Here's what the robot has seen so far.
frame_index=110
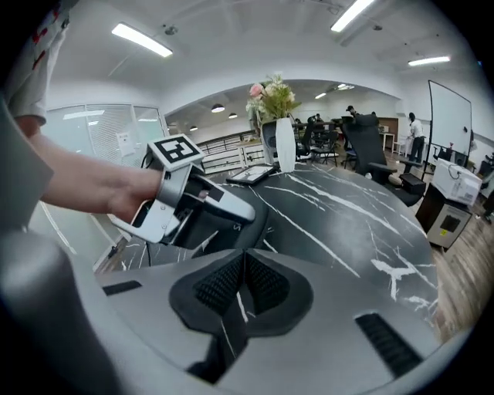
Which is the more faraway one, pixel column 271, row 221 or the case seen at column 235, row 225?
Pixel column 271, row 221.

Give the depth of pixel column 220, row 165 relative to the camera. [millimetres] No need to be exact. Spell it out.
Three thousand five hundred fifty-three millimetres.

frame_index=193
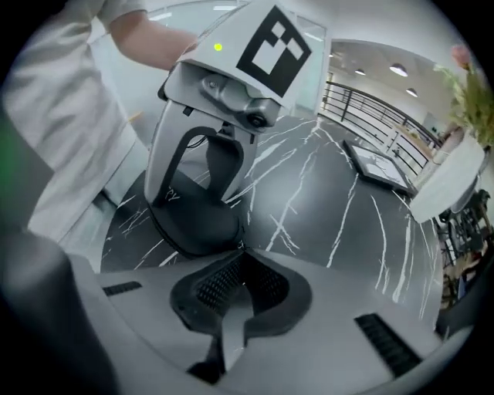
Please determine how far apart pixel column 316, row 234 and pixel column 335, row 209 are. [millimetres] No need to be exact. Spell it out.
Fifty-five millimetres.

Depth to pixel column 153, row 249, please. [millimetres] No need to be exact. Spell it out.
One hundred twenty-five millimetres.

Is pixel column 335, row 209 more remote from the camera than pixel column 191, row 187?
Yes.

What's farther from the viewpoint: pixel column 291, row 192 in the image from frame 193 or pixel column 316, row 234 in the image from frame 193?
Pixel column 291, row 192 in the image from frame 193.

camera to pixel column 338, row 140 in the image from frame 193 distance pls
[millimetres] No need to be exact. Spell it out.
Two hundred seventy-nine millimetres.

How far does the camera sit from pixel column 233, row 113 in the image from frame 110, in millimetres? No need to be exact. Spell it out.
Three thousand five hundred eighty-four millimetres.

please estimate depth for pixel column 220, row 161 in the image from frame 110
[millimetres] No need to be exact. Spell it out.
Three thousand five hundred fifty-nine millimetres.

